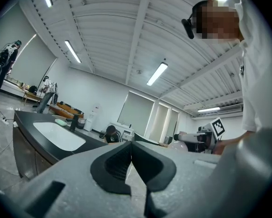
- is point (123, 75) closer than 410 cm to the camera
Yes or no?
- Yes.
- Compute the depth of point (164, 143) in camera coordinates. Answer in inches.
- Approximately 150.8 in.
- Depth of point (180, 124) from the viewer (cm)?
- Approximately 414.5 cm.
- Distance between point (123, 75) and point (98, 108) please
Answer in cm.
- Approximately 197.8 cm.
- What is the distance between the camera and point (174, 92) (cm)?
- Approximately 282.5 cm.
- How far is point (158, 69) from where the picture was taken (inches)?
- Approximately 68.3 in.
